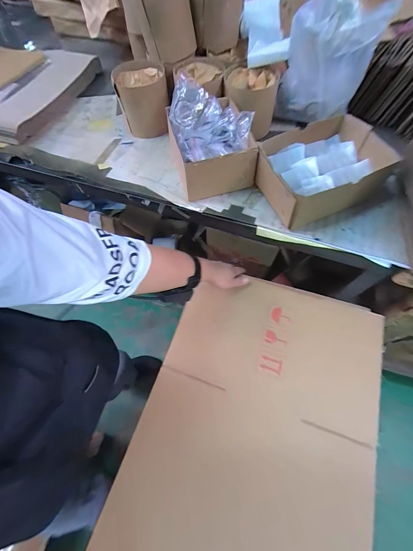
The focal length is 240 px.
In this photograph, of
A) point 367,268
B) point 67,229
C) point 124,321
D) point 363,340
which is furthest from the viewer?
point 124,321

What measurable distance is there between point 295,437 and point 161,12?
38.23 inches

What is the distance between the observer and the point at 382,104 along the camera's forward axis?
55.6cm

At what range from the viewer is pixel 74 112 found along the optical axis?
26.03 inches

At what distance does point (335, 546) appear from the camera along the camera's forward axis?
0.41m

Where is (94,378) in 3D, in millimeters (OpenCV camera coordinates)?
(-258, 238, 548)

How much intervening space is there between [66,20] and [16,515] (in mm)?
1414

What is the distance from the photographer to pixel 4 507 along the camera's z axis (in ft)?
1.26

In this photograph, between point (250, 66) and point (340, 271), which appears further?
point (340, 271)

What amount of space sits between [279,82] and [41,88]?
25.32 inches

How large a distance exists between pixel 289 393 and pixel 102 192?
2.198ft

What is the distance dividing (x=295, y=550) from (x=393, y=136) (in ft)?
2.93

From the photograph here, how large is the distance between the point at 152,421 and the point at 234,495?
271 millimetres

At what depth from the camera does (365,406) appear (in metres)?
0.49

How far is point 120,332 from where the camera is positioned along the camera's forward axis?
1.17 metres

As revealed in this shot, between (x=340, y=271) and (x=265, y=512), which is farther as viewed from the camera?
(x=340, y=271)

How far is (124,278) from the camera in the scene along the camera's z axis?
0.960ft

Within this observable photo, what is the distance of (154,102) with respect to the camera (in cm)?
55.8

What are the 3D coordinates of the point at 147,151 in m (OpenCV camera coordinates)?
(-0.143, -0.300, 0.577)

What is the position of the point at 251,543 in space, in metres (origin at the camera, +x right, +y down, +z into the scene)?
(0.086, 0.513, 0.457)

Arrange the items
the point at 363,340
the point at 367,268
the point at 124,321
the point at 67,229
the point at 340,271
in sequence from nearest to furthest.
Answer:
1. the point at 67,229
2. the point at 367,268
3. the point at 363,340
4. the point at 340,271
5. the point at 124,321

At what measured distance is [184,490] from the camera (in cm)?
55.5

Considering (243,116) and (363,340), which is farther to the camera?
(363,340)
